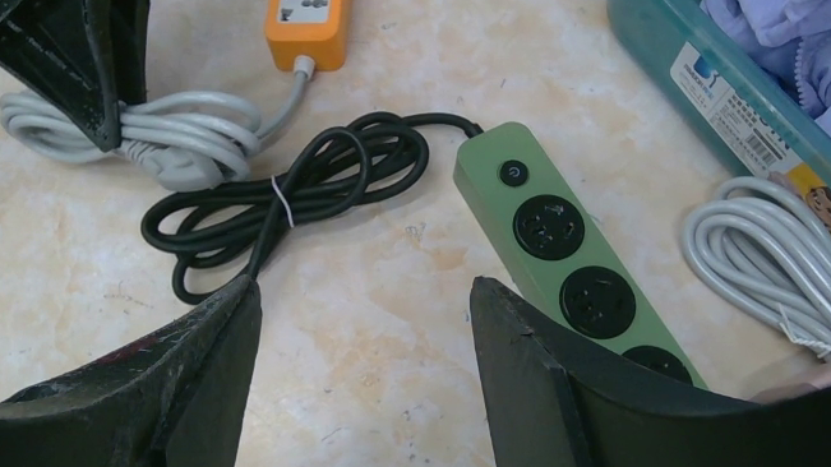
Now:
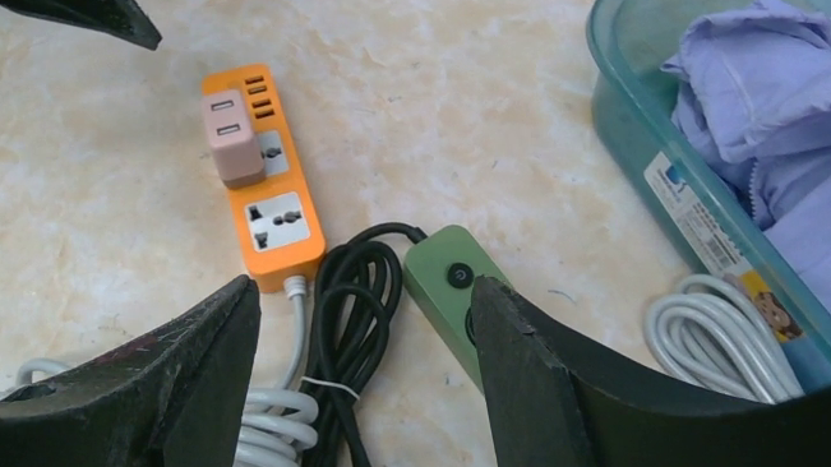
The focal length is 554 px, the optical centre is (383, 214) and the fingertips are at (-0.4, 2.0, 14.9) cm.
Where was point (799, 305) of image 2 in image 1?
out of view
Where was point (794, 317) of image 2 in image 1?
out of view
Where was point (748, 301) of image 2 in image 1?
[799, 201]
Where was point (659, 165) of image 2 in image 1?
[686, 59]
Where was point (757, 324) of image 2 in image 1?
[811, 226]
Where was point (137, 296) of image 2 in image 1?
[139, 261]
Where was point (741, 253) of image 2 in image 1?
[786, 145]
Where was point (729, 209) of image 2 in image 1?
[771, 98]
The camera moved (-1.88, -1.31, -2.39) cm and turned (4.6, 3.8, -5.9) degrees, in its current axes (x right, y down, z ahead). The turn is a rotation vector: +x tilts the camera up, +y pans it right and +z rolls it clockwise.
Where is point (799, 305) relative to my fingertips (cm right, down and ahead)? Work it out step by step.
In image 1: out of view, so can't triangulate
Depth ≈ 26.8 cm
Right of the camera ≈ 20.4 cm
Down from the camera ≈ 4.5 cm
Offset = (right, down, depth) - fingertips = (20.4, 4.5, 26.8) - (-0.4, 2.0, 14.9) = (20.8, 2.5, 11.9) cm
Would the fingertips close on that exact spot? no
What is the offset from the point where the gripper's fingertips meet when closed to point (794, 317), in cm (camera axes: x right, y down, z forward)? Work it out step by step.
In image 1: out of view, so can't triangulate
Depth ≈ 26.9 cm
Right of the camera ≈ 20.3 cm
Down from the camera ≈ 5.1 cm
Offset = (right, down, depth) - fingertips = (20.3, 5.1, 26.9) - (-0.4, 2.0, 14.9) = (20.7, 3.1, 12.0) cm
Would the fingertips close on that exact spot? no
